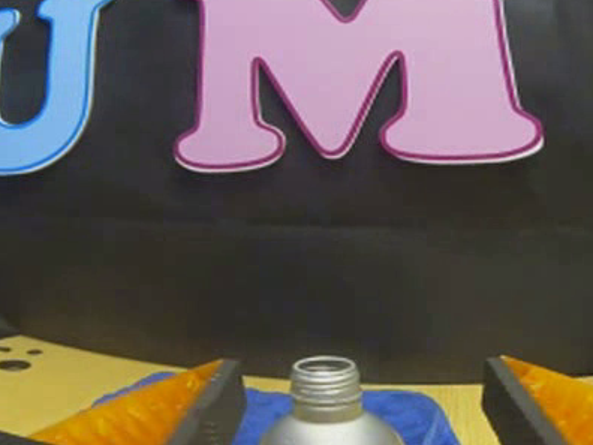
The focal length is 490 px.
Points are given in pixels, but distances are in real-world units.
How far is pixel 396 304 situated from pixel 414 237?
8.7 centimetres

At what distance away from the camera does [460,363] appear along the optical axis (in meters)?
0.496

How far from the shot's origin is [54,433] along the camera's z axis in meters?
0.096

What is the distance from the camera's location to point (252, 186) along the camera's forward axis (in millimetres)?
493

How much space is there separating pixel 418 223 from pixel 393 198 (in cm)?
3.9

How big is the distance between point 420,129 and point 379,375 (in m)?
0.317

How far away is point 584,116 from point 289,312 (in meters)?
0.395

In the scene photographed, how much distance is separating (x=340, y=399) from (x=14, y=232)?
1.910 feet

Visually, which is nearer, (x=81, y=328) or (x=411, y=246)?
(x=411, y=246)

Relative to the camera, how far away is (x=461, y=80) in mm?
422

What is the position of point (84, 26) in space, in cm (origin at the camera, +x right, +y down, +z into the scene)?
(-27.7, -27.2, 51.2)

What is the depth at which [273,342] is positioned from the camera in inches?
21.22

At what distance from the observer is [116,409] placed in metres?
0.113

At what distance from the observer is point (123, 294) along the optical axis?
1.886 ft

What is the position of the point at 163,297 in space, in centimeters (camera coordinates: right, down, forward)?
(-16.3, 10.4, 55.9)

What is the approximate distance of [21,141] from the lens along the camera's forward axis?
1.761 ft

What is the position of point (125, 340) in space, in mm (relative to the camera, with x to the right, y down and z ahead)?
(-235, 182, 599)

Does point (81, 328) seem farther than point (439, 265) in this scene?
Yes

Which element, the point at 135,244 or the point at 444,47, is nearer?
the point at 444,47

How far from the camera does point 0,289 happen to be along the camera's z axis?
600 mm

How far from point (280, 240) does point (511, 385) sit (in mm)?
391
